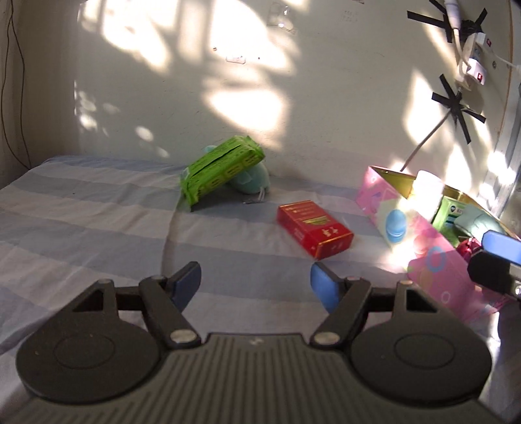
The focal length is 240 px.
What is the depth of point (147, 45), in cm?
32.9
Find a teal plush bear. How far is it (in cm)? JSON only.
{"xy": [254, 180], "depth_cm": 34.3}
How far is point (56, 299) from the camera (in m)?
0.149
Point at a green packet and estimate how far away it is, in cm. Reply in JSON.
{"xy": [239, 153], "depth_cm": 30.4}
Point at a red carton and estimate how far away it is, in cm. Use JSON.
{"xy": [319, 233], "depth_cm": 26.2}
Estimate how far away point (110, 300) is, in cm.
7.0
